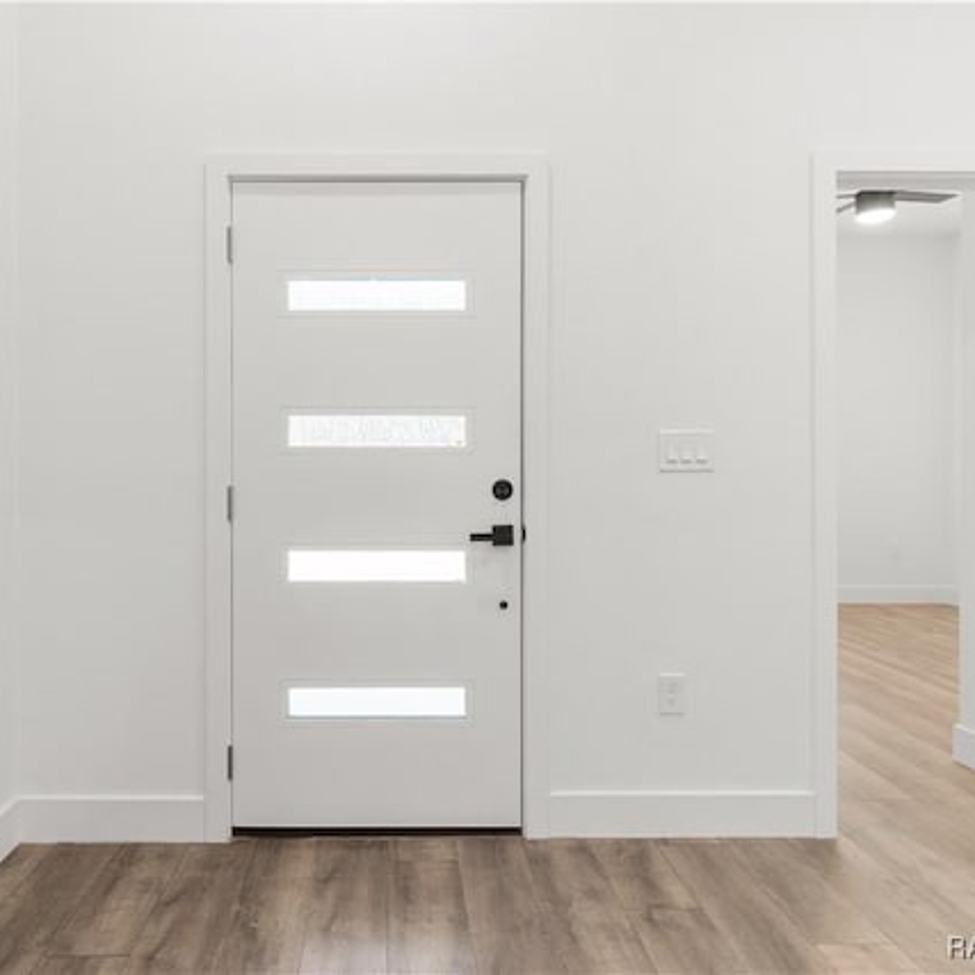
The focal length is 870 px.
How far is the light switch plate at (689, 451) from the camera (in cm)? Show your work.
Edges: (657, 451), (714, 451)
Actual size ≈ 18.6 cm
Apparent size = 714 − 657 = 57 px
Distance = focal length × actual size / apparent size = 870 × 18.6 / 57 = 283.9 cm
